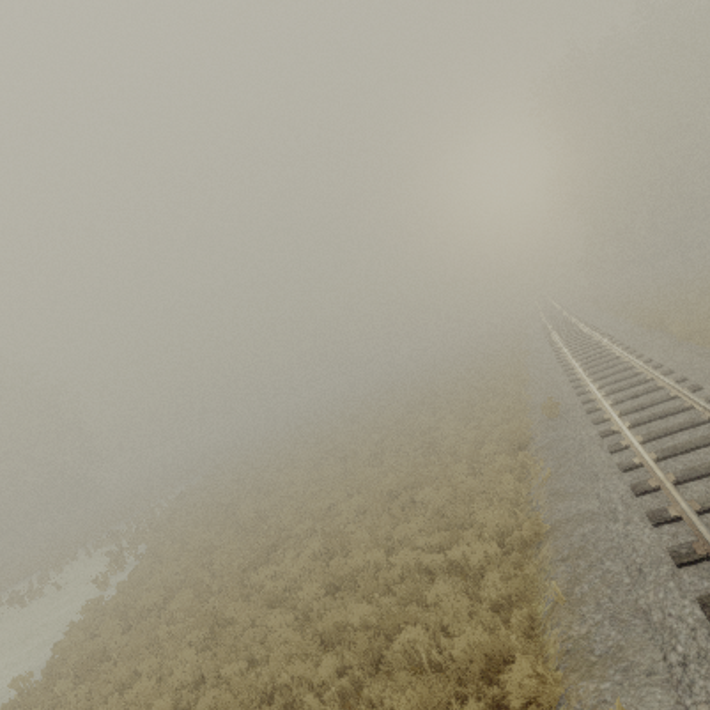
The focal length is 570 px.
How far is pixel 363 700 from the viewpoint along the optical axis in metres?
7.64

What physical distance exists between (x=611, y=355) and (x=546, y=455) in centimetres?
965

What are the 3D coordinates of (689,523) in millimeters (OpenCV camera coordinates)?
(4547, 2320, 7581)

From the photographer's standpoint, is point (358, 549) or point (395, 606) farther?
point (358, 549)

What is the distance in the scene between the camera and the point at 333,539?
1397 cm

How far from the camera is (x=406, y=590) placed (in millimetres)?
9842

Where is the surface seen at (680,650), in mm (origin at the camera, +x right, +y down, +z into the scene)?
(3314, 3028, 5562)

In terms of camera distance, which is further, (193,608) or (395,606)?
(193,608)

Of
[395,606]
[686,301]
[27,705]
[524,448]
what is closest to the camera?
[395,606]

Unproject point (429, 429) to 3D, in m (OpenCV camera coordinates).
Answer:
(3.09, 3.21, 23.41)

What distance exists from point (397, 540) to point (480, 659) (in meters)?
5.33

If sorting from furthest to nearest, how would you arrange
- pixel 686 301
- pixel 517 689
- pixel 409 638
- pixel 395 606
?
pixel 686 301 > pixel 395 606 > pixel 409 638 > pixel 517 689

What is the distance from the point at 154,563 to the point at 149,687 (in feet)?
39.7

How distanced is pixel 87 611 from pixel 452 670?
50.0 ft

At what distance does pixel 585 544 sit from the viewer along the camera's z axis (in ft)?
28.4

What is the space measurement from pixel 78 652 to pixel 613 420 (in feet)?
46.8

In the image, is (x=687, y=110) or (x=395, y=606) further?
(x=687, y=110)
